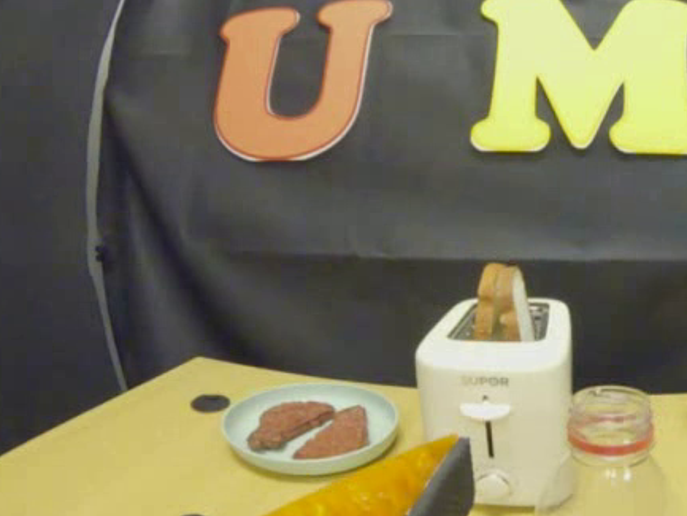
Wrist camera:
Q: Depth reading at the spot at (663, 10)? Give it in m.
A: 0.591
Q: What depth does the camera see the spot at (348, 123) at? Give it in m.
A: 0.776
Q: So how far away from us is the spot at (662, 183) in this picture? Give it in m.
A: 0.598
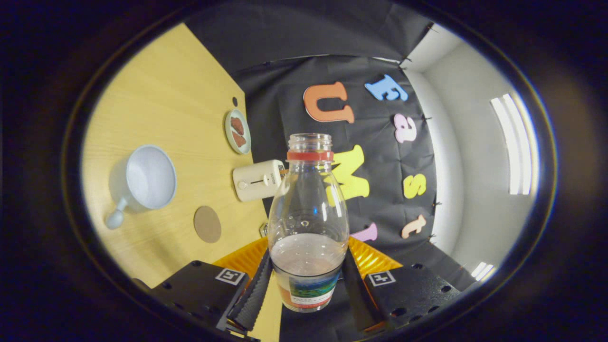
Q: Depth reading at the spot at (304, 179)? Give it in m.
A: 0.097
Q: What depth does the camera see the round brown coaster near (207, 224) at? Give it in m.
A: 0.295
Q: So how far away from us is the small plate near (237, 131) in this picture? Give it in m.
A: 0.563
